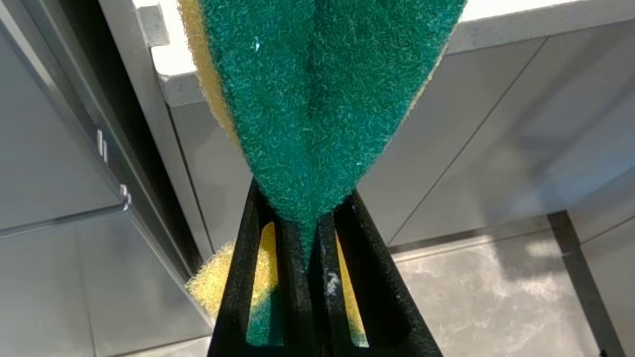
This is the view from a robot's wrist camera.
How far off is pixel (608, 264) from whoever took this picture? A rough figure will do. -> about 1.07 m
the depth at pixel (516, 245)? A rough figure will do. -> about 1.27 m
So how far away from us is pixel (170, 80) in this picture? A rough figure will do. -> about 0.36 m
How far is pixel (427, 257) from where the picture was taken? A rough figure will do. -> about 1.22 m
Guess how far pixel (152, 235) is from the lens. A rough figure will do. -> about 0.47 m
Work out how far pixel (516, 245) is from pixel (152, 235). A rough figure will do. -> about 0.98 m
Is pixel (512, 225) more in the foreground than pixel (423, 230)? Yes or no? -> no
